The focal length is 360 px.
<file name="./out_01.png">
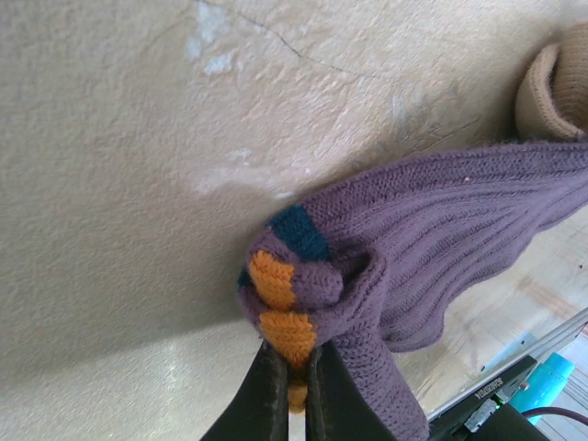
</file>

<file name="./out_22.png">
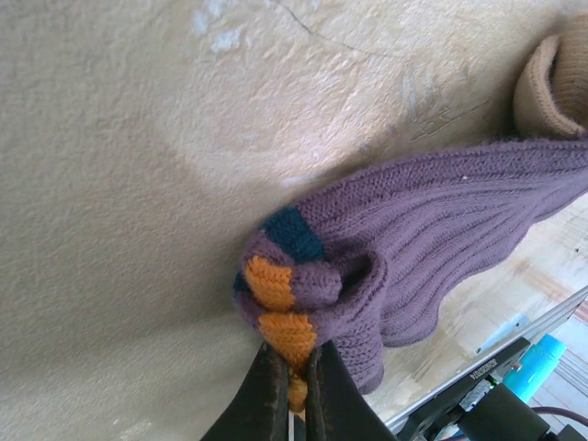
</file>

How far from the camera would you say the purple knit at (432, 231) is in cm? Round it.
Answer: around 11 centimeters
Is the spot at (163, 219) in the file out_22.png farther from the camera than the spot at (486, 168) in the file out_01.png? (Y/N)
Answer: N
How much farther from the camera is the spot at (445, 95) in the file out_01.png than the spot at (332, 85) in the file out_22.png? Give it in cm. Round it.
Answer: 2 centimeters
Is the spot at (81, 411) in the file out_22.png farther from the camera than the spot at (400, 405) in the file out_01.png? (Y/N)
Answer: N
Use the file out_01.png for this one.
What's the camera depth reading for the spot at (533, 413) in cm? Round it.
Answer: around 41 centimeters
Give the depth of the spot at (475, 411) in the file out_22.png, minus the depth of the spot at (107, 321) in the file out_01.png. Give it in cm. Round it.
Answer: 26 centimeters
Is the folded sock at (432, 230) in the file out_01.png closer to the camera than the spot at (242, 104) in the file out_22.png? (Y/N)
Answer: N
